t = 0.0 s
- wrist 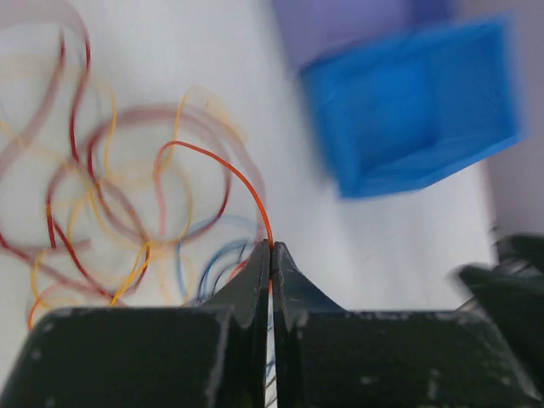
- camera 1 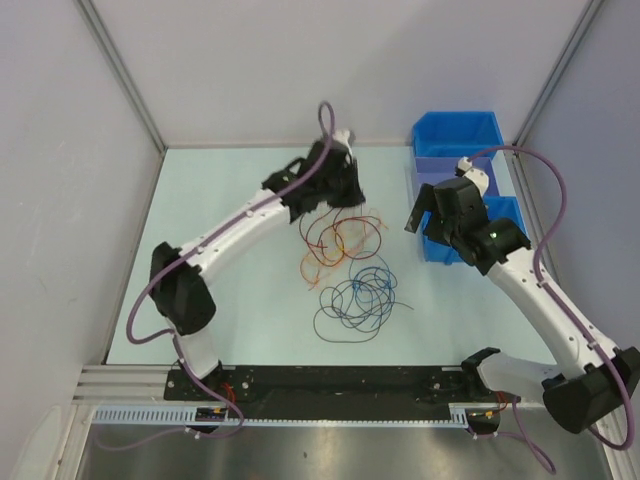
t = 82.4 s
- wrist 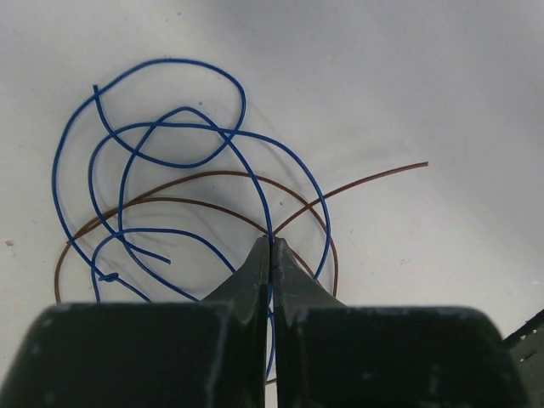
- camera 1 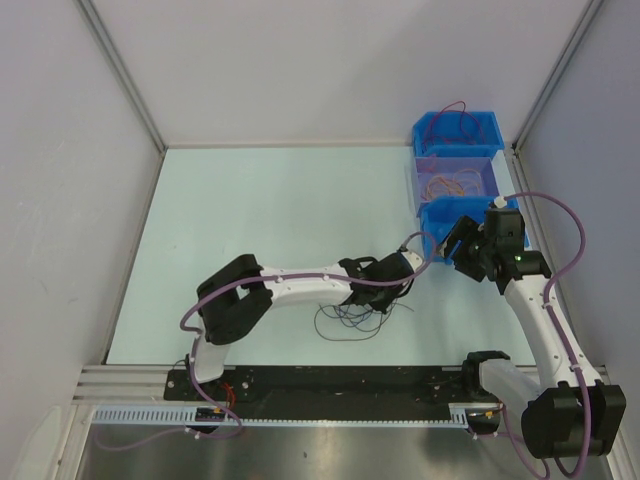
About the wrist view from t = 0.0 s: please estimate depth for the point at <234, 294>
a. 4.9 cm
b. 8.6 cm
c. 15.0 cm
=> b
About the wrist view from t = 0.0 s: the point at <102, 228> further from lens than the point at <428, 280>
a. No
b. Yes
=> a
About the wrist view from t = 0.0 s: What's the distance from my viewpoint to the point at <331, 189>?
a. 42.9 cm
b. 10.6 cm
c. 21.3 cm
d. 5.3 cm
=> a
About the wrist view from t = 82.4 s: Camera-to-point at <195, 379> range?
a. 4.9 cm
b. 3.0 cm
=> b
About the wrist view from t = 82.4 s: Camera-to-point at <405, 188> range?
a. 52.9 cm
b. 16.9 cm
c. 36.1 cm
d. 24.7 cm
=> b
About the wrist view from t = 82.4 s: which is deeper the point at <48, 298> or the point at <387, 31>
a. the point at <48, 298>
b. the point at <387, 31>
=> a
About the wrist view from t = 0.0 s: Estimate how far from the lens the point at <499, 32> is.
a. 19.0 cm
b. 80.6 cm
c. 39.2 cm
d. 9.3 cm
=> c
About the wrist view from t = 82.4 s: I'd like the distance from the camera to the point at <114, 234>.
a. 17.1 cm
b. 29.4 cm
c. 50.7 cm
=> a
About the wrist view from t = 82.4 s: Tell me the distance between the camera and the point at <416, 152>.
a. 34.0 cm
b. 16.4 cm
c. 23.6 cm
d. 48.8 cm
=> b
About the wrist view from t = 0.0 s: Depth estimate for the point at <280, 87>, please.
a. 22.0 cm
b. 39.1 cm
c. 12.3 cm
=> b
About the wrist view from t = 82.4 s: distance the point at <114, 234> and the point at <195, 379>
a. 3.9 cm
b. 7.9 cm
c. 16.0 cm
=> c
